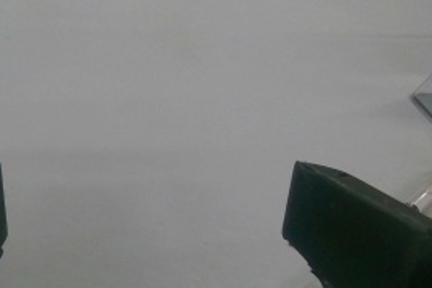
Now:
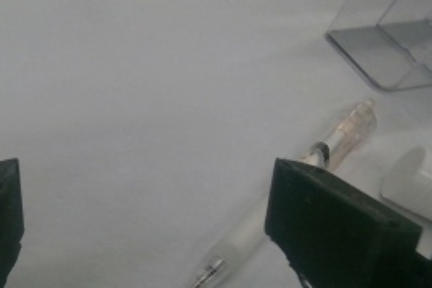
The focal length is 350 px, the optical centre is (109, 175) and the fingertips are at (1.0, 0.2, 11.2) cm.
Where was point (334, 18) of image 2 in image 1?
[423, 81]
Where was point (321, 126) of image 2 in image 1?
[407, 187]
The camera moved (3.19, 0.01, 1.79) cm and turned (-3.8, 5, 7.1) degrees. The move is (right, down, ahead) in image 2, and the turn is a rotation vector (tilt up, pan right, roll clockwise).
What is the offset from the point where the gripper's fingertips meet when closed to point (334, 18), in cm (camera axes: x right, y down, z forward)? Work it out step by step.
In image 1: (423, 81)
Lens distortion: small
Corrected for the turn = (423, 81) rotated by (3.8, -5, -7.1) degrees = (364, 28)
Disparity in x = 364 - 334 = 30 px
Pixels from centre = 364 - 109 = 255 px
Depth = (focal length * move right - pixels from centre * move ahead) / disparity = (350 * 3.19 - 255 * 1.79) / 30 = (1116.5 - 456.45) / 30 = 660.05 / 30 = 22.0 cm
Right of the camera ≈ 14.3 cm
Down from the camera ≈ -10.0 cm
From the fingertips = (right, down, depth) - fingertips = (14.3, -10.0, 22.0) - (1.0, 0.2, 11.2) = (13.3, -10.2, 10.8) cm
Is that point where the fingertips would close? no
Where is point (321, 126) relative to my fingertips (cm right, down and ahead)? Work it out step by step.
In image 1: (407, 187)
Lens distortion: small
Corrected for the turn = (407, 187) rotated by (3.8, -5, -7.1) degrees = (357, 131)
Disparity in x = 357 - 321 = 36 px
Pixels from centre = 357 - 109 = 248 px
Depth = (focal length * move right - pixels from centre * move ahead) / disparity = (350 * 3.19 - 248 * 1.79) / 36 = (1116.5 - 443.92) / 36 = 672.58 / 36 = 18.7 cm
Right of the camera = (x - centre x) * depth / focal length = (321 - 109) * 18.7 / 350 = 11.3 cm
Down from the camera = (y - centre y) * depth / focal length = (126 - 175) * 18.7 / 350 = -2.6 cm
From the fingertips = (right, down, depth) - fingertips = (11.3, -2.6, 18.7) - (1.0, 0.2, 11.2) = (10.3, -2.8, 7.5) cm
Is that point where the fingertips would close? no
